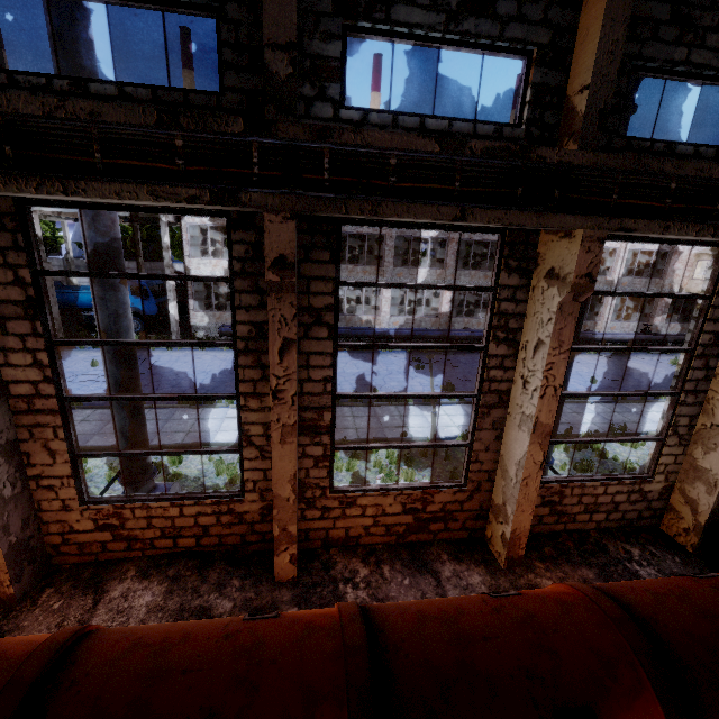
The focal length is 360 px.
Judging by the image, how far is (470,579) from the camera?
7.02 meters

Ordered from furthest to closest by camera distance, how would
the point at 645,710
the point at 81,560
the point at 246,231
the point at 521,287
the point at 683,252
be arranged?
the point at 683,252
the point at 81,560
the point at 521,287
the point at 246,231
the point at 645,710

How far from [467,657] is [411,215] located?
5120mm

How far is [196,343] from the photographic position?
19.5 feet

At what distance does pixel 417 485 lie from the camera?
7.42 meters

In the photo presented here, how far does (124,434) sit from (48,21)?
266 inches

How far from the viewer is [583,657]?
3703 millimetres

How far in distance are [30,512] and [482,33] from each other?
10602 millimetres

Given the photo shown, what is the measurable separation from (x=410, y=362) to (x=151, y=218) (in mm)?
23829

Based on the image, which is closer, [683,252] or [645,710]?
[645,710]

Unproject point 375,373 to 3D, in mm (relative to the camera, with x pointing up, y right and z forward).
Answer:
(-775, 898, 19828)

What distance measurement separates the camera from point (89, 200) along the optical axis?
15.2 feet

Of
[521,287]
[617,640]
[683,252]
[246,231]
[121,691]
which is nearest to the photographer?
[121,691]

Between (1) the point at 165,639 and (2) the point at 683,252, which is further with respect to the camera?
(2) the point at 683,252

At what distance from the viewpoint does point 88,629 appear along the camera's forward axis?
13.0 feet

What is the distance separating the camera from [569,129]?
550cm

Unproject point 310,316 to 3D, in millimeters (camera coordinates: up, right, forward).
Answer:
(728, -823, 6055)

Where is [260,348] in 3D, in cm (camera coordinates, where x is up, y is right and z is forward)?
(18, -169, 610)

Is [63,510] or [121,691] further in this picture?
[63,510]

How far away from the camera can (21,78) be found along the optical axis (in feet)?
15.3

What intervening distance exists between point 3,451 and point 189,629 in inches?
177

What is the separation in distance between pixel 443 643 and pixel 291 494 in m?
3.18

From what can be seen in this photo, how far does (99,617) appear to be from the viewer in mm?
5840
